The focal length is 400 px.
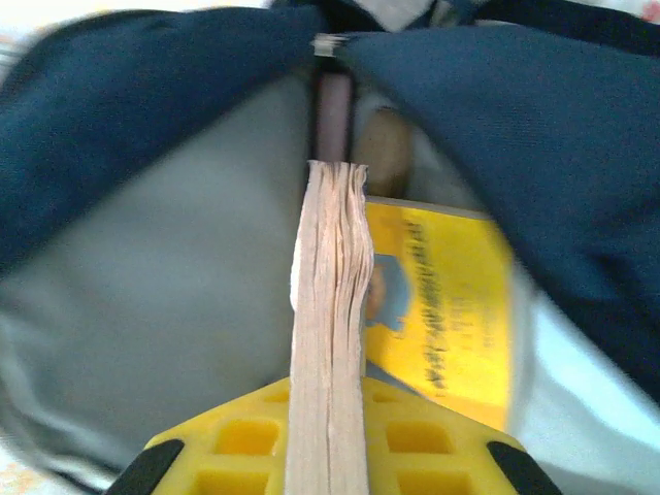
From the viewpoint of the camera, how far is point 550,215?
12.7 centimetres

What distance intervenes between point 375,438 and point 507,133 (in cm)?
10.6

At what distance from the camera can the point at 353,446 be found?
2.31 inches

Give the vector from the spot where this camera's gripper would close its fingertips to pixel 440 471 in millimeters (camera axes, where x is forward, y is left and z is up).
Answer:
(-36, -15, 2)

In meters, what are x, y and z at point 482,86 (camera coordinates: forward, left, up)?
(0.133, -0.049, 0.052)

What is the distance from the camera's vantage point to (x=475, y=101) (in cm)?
13.3

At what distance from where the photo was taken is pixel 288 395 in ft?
0.265

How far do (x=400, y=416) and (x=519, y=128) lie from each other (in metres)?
0.102

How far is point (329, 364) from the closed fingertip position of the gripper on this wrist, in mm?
28

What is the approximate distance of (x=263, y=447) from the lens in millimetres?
71

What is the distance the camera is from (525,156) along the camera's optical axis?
0.422 feet

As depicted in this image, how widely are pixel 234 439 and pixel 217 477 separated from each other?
1.3 cm

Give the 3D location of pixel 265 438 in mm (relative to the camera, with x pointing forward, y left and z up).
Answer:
(71, 12, -34)

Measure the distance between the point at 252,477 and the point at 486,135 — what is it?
118 mm

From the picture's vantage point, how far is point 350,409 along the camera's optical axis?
6.4 centimetres

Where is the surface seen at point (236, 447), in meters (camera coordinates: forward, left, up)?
(0.071, 0.017, -0.036)

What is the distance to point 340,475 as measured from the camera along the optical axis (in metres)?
0.056

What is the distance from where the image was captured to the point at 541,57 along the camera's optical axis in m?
0.136

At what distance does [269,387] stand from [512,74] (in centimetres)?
12.3
